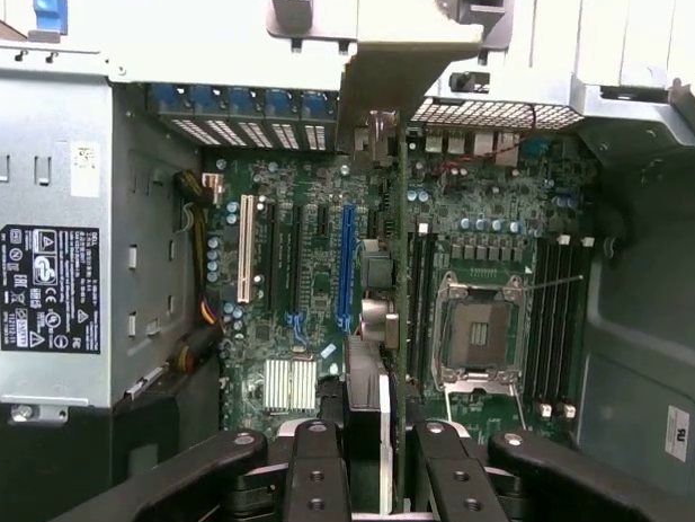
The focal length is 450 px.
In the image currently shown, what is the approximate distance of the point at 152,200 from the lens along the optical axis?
0.886 ft

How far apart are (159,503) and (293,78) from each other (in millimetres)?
188

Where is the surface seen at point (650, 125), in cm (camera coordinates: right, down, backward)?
(16.8, -7.5, -24.6)

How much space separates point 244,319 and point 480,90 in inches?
9.91

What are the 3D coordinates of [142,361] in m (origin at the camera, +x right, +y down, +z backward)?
(-0.124, 0.061, -0.264)

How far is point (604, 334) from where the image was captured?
360 millimetres

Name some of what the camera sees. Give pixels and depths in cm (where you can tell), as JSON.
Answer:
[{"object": "CPU socket", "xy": [478, 327], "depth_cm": 37.7}, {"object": "thin edge-on strip", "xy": [400, 327]}]

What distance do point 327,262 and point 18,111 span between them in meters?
0.226

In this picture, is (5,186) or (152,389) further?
(152,389)

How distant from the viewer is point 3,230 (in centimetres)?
21.5

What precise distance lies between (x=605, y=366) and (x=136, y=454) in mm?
343

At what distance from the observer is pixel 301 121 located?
10.11 inches

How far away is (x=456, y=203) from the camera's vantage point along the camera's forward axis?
0.370 m

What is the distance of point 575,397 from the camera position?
0.384m

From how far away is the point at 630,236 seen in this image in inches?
13.18

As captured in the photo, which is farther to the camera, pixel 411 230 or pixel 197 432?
pixel 411 230

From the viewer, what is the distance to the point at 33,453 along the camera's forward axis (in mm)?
226
